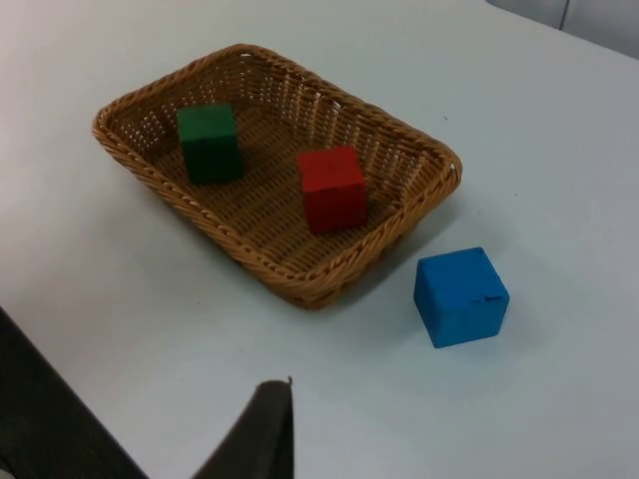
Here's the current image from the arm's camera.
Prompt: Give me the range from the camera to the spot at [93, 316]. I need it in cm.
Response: 47.7 cm

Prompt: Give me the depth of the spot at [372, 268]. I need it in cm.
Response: 49.6 cm

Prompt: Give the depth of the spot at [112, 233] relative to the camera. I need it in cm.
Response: 53.7 cm

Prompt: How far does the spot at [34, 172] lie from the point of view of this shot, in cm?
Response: 59.4 cm

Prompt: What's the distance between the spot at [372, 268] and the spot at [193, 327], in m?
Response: 0.150 m

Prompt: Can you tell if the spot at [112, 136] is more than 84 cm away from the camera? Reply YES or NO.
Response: NO

